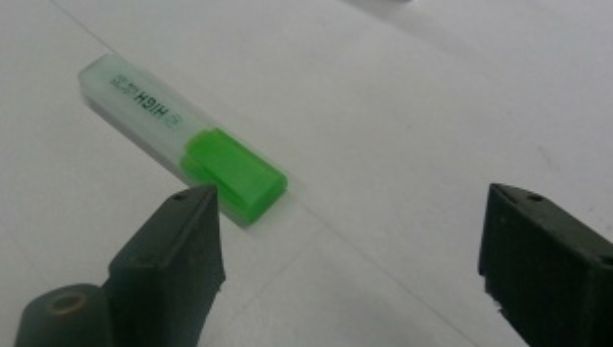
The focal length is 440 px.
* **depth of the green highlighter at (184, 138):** 18.3 centimetres
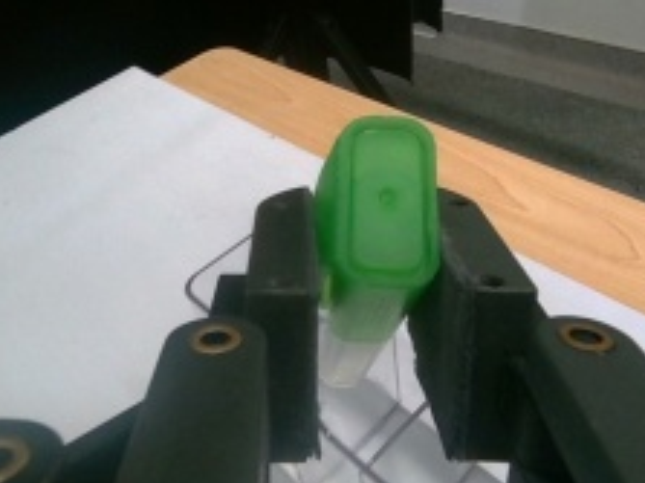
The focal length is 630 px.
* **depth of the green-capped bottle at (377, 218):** 8.9 centimetres
